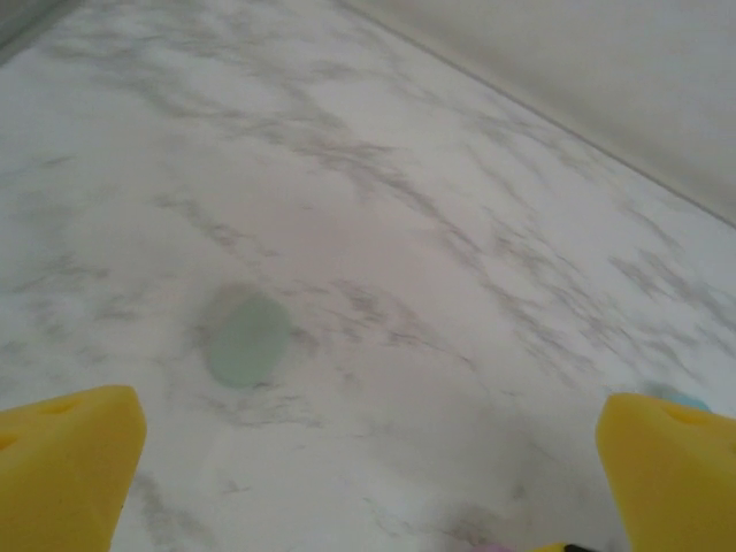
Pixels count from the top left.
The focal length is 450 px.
1. the mint green case broader than 2.8 cm
yes
2. how long is the mint green case actually, not in the image
Report lengths in cm. Number only.
6.6
